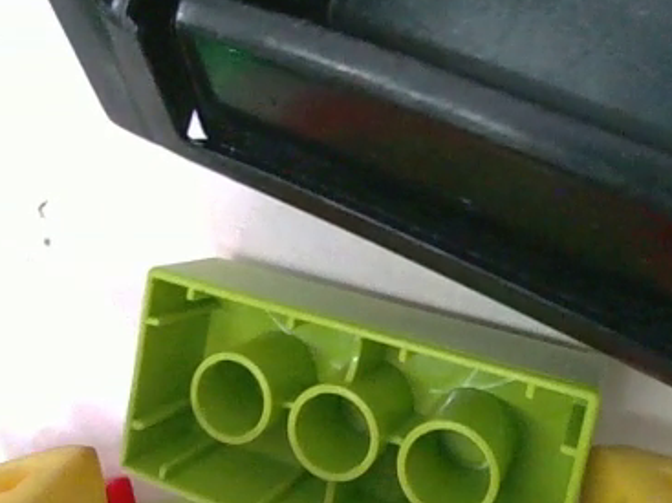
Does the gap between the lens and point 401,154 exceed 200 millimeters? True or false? False.
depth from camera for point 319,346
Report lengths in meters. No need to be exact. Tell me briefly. Point 319,346 lies at roughly 0.11 meters from the camera.
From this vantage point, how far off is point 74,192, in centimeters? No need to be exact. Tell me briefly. From the lens, point 74,192 is about 14 centimeters away.
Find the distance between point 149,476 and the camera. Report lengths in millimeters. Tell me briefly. The camera is separated from point 149,476 by 106 millimeters.
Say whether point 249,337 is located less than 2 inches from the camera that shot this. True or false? False.
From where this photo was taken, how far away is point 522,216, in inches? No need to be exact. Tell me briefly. Point 522,216 has a depth from the camera of 3 inches.
